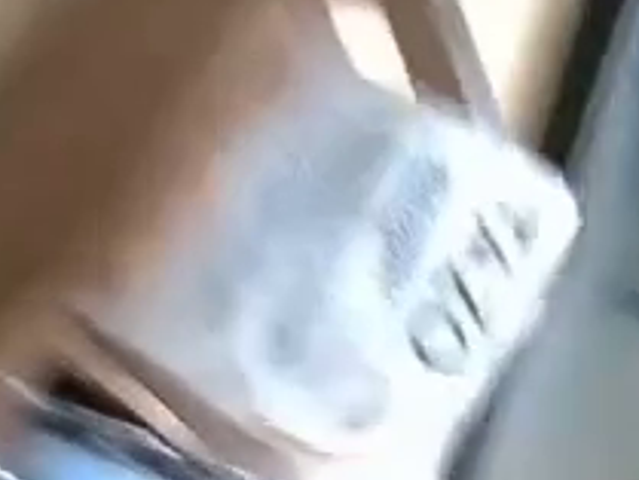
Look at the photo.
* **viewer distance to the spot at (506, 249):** 17.2 cm
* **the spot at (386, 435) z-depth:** 15.6 cm
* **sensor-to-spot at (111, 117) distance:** 15.6 cm
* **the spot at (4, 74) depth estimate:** 17.6 cm
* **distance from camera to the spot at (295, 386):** 15.4 cm
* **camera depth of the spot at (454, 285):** 16.6 cm
